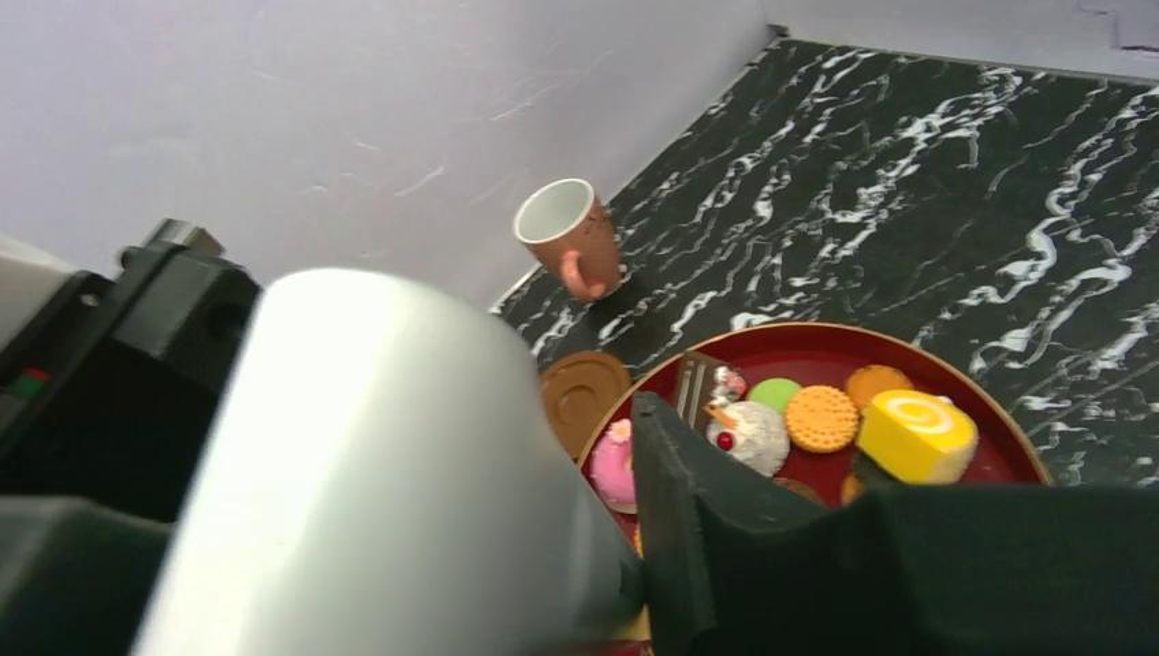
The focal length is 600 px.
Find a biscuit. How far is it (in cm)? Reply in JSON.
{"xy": [823, 416], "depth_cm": 40.2}
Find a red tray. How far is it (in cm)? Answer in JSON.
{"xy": [811, 354], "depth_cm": 45.0}
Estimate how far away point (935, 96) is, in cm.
55.2
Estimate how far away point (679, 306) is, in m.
0.545
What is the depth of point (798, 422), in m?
0.406
